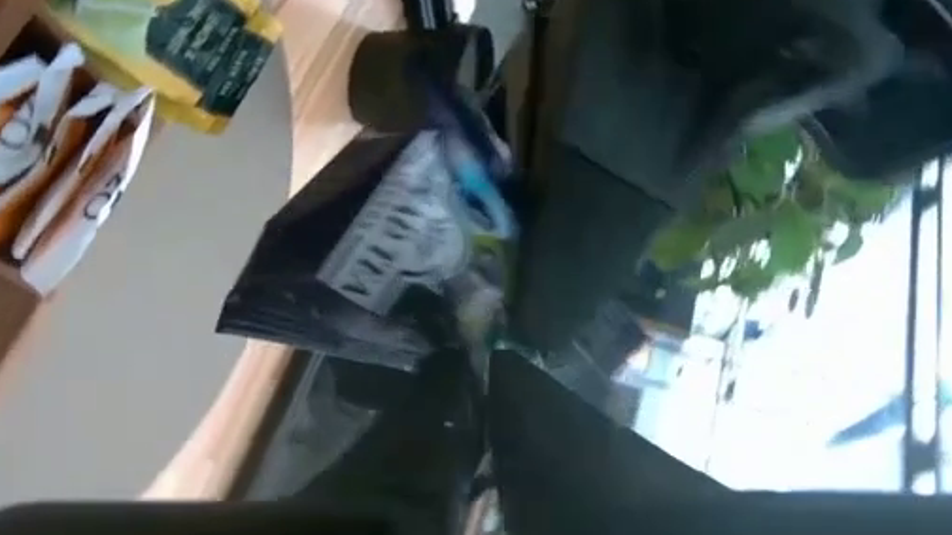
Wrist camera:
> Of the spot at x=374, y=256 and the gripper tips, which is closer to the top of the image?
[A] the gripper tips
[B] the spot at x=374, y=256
[B] the spot at x=374, y=256
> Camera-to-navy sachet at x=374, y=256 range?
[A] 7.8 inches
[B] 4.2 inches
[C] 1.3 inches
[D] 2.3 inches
[B] 4.2 inches
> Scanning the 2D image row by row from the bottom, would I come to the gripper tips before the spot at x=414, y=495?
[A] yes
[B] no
[B] no
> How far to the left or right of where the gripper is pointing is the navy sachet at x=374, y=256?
left: 0.8 inches
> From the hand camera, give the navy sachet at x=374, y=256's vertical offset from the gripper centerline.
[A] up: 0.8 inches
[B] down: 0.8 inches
[A] up: 0.8 inches
